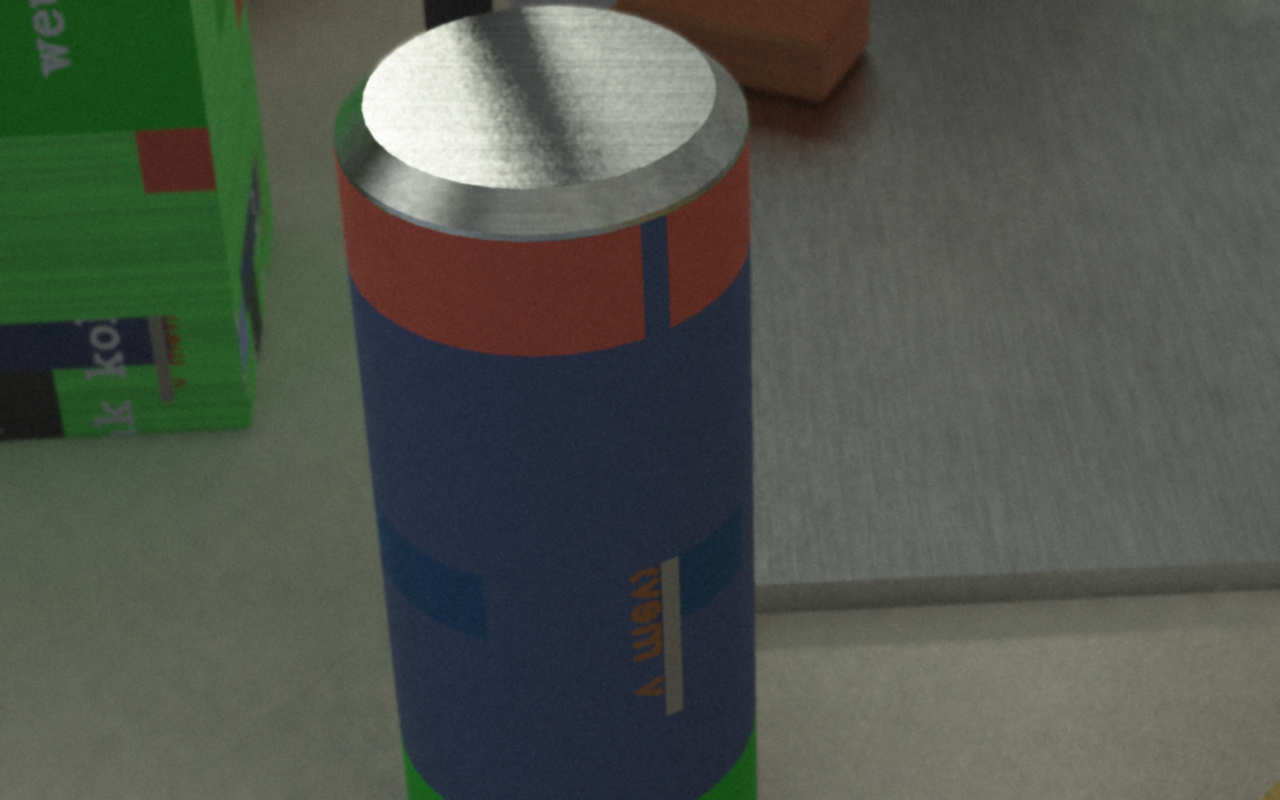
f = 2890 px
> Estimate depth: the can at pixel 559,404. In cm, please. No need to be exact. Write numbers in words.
Thirty-six centimetres.
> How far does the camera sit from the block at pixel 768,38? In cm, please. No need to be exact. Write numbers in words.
Sixty centimetres.
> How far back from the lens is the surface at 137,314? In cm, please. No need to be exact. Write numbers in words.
Fifty-two centimetres.
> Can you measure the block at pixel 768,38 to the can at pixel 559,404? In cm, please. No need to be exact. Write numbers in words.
Twenty-five centimetres.
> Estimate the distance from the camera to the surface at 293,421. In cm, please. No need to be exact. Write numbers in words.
Fifty-four centimetres.
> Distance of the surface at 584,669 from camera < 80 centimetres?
Yes.
